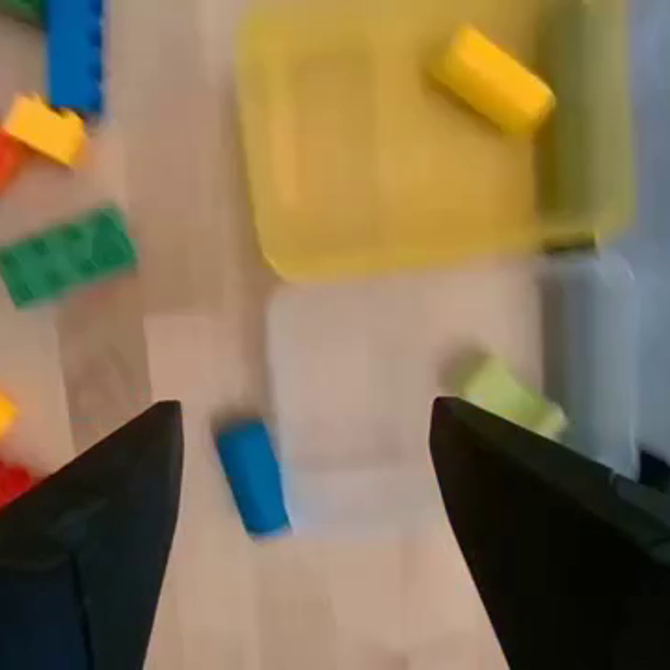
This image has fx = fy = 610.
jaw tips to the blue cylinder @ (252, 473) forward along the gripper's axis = 7 in
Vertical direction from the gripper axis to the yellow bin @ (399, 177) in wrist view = up
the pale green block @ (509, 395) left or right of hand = right
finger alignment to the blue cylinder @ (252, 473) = 0 in left / 5 in down
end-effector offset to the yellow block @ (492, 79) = 5 in right / 3 in up / 10 in forward
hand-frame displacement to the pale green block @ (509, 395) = 5 in right / 4 in down / 9 in forward
